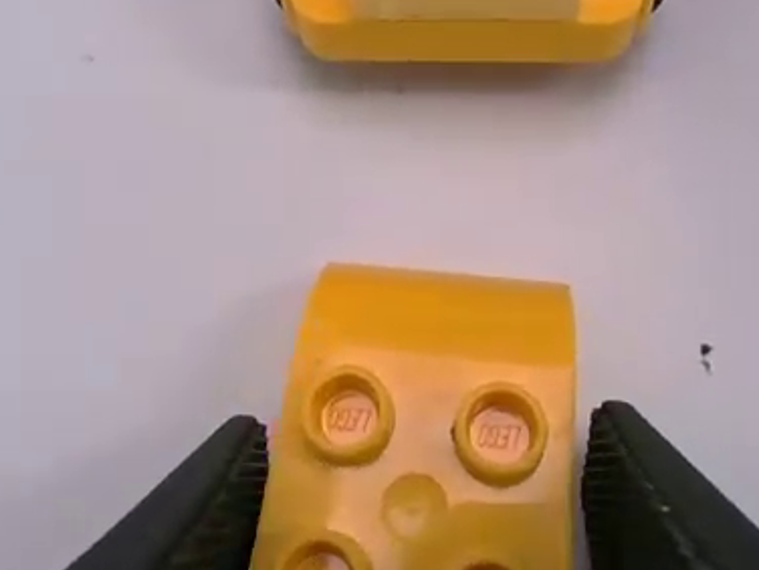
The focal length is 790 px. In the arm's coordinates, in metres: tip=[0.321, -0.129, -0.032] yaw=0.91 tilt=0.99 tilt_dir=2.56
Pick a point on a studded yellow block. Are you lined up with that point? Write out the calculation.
Studded yellow block: at (414, 522)
Spot straight below the gripper: (429, 453)
Offset right in the image ≈ 0.001 m
Offset up in the image ≈ -0.009 m
Image right, in the arm's axes = (cos(yaw), sin(yaw)) = (cos(0.91), sin(0.91)) = (0.614, 0.790)
Image up, in the arm's axes = (-sin(yaw), cos(yaw)) = (-0.790, 0.614)
Move = offset right × image right + offset up × image up = 0.001 × (0.614, 0.790) + (-0.009) × (-0.790, 0.614) = (0.008, -0.005) m
Target = tip + move = (0.321, -0.129) + (0.008, -0.005) = (0.329, -0.134) m
Length of the move = √(0.008² + (-0.005)²) = 0.009 m
Lined up (within 0.02 m)? 0.009 < 0.02, so yes
